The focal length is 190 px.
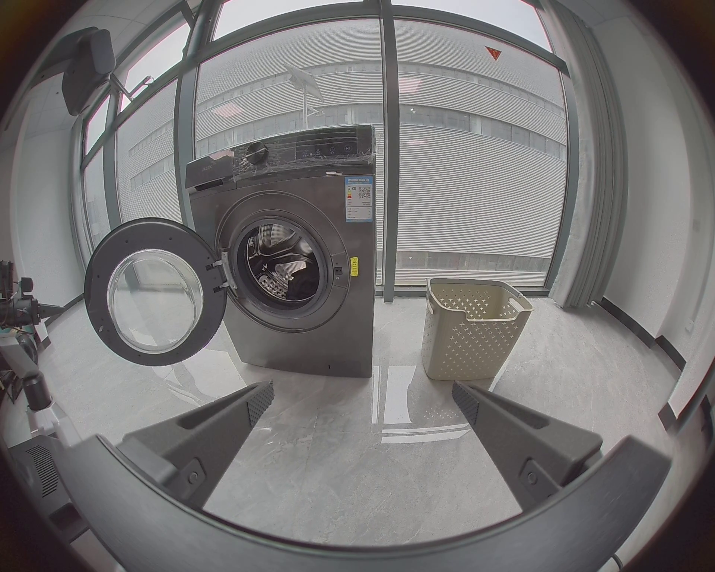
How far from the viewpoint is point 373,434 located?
526 millimetres

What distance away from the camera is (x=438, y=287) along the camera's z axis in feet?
2.55

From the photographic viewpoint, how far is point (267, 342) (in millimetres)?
687

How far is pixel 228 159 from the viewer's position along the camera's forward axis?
0.41 m

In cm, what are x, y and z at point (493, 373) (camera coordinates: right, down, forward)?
(56.1, 36.5, 65.4)

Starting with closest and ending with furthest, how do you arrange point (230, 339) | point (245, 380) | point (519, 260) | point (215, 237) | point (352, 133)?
point (352, 133)
point (215, 237)
point (245, 380)
point (230, 339)
point (519, 260)

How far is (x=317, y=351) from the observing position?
0.68 meters

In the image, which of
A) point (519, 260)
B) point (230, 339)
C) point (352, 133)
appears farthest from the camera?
point (519, 260)

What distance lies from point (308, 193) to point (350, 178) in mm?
110

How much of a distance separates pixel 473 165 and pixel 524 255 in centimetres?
78.5

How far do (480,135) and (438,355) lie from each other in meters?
1.24

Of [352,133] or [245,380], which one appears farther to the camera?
[245,380]

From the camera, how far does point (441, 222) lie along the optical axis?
43.69 inches

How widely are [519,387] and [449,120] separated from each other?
1401 millimetres

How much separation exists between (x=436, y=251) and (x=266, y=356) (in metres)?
1.13

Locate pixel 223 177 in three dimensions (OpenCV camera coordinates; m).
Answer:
(-0.373, -0.300, 0.425)

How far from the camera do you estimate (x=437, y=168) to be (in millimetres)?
967

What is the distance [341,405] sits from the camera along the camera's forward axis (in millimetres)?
627

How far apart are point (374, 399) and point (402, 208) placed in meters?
1.00

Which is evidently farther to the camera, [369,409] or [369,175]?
[369,409]

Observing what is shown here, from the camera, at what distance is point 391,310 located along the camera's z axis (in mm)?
1189

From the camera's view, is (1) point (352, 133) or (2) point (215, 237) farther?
(2) point (215, 237)

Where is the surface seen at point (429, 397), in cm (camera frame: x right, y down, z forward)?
(26.6, 42.2, 63.5)
